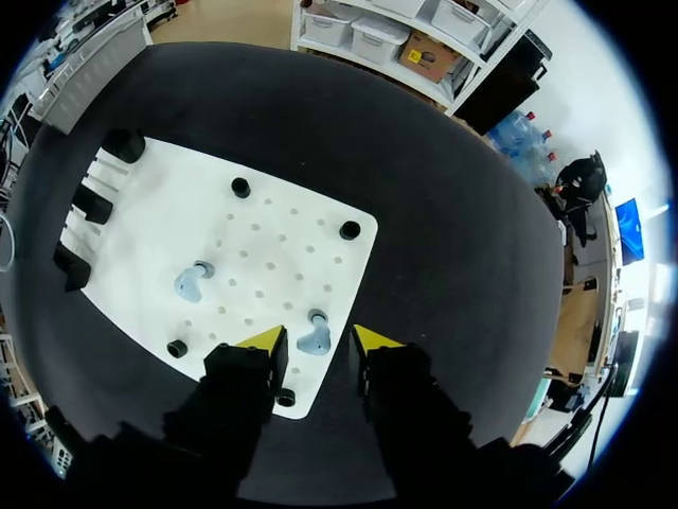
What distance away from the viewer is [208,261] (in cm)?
13.6

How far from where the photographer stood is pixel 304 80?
0.185 metres

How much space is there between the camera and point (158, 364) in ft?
0.388

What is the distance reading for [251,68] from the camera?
0.593ft

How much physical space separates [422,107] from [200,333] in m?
0.301

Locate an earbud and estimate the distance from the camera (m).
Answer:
(314,339), 0.107 m

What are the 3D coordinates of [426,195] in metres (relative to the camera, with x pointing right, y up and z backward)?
(0.087, 0.045, -0.178)

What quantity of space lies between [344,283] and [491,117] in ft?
5.718

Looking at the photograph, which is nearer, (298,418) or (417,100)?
(298,418)

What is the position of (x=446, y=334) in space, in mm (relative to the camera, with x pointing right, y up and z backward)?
(101, -73, -158)

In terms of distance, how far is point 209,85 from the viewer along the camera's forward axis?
0.170 meters

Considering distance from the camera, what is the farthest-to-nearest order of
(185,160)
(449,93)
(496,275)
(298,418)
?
(449,93)
(496,275)
(185,160)
(298,418)

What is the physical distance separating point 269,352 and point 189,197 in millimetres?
127

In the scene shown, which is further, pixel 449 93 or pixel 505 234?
pixel 449 93

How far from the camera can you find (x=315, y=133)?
17.3 centimetres

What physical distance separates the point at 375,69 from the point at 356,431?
5.216 ft

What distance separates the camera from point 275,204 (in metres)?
0.150

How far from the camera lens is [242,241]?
0.466 ft
